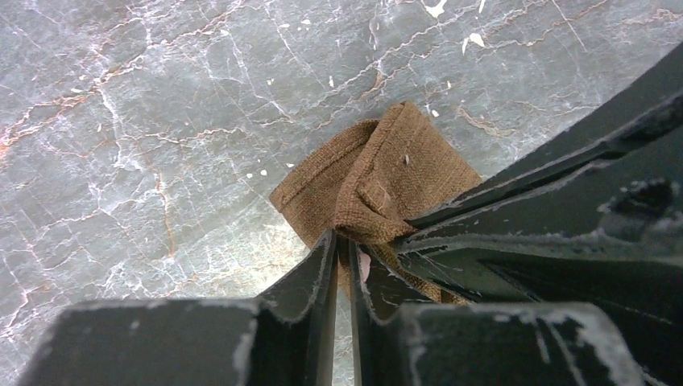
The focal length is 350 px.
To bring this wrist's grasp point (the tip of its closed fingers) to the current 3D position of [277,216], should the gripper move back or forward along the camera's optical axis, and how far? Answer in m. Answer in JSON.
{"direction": "forward", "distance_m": 0.024}

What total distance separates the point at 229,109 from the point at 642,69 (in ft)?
0.678

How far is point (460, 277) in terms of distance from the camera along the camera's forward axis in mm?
95

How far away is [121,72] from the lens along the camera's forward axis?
17.2cm

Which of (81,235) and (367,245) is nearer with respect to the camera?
(367,245)

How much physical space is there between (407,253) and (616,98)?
63 millimetres

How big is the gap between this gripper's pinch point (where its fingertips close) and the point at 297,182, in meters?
0.031

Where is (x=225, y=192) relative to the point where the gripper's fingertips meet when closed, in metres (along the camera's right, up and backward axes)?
(-0.059, 0.019, -0.024)

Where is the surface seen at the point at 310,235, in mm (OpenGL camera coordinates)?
(-16, -18, -156)

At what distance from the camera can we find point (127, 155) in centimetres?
17.2

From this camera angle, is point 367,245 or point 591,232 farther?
point 367,245

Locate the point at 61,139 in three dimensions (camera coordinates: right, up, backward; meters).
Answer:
(-0.143, 0.027, -0.172)

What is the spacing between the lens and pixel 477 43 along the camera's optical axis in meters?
0.172

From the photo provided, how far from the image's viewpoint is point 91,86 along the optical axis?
172mm

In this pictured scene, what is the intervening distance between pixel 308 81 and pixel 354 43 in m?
0.029

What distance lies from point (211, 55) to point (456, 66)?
0.399 ft

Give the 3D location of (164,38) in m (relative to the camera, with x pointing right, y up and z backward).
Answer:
(-0.091, 0.078, -0.171)

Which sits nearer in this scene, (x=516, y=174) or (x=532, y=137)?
(x=516, y=174)

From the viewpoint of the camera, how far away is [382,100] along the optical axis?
17.2 cm

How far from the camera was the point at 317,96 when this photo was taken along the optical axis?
17.2cm

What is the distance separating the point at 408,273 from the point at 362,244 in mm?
18

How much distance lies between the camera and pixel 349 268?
10.4cm

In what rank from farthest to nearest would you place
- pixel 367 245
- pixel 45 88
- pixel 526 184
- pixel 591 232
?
pixel 45 88, pixel 367 245, pixel 526 184, pixel 591 232

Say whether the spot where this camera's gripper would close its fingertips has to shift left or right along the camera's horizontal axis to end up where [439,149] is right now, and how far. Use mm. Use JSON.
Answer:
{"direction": "right", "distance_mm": 39}

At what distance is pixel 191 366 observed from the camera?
3.0 centimetres

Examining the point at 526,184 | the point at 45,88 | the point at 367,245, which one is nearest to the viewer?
the point at 526,184

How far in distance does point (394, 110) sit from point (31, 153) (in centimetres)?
18.0
